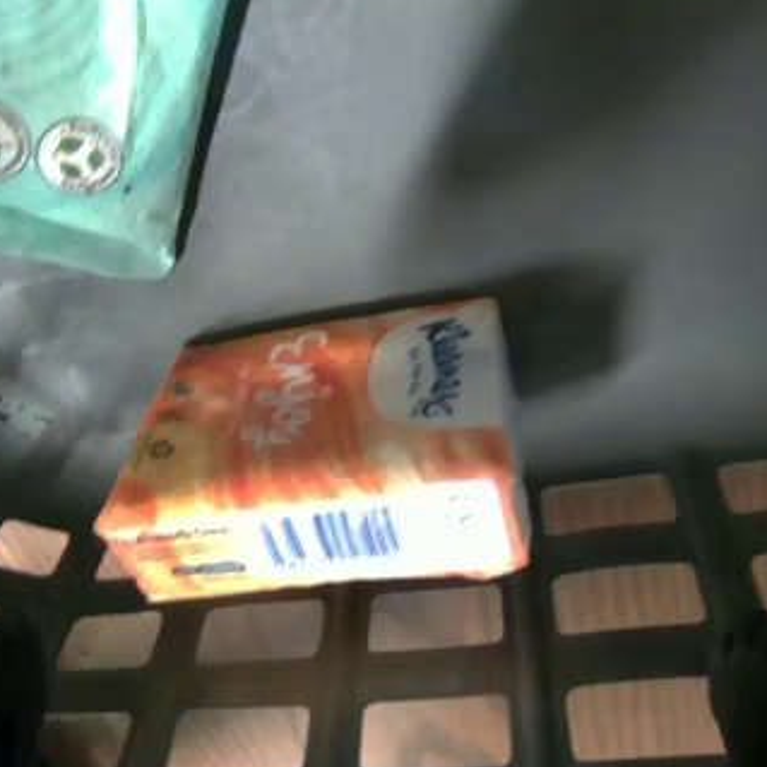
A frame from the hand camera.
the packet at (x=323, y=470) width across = 0.073 meters
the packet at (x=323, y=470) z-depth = 0.136 meters
